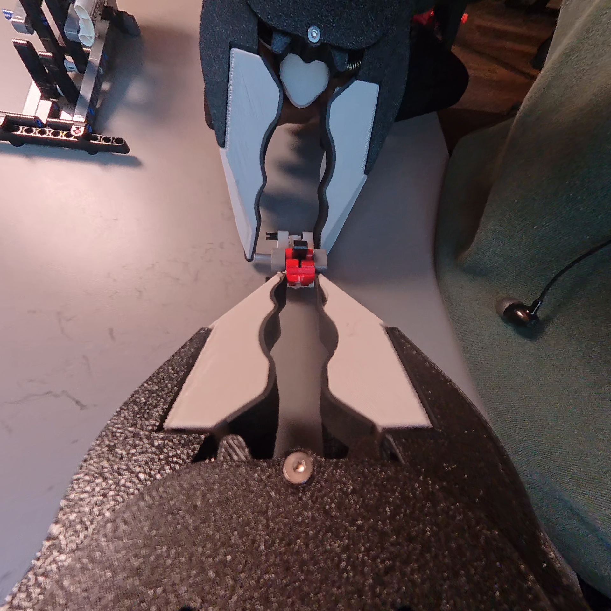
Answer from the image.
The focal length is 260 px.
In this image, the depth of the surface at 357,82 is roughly 0.127 m.
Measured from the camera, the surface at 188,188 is 0.191 m away.
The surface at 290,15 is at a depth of 0.111 m.
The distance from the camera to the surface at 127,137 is 0.199 m.
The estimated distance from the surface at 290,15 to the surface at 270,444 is 0.203 m.
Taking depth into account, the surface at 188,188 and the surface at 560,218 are 0.226 m apart.
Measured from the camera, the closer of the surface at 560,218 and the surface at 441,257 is the surface at 560,218.
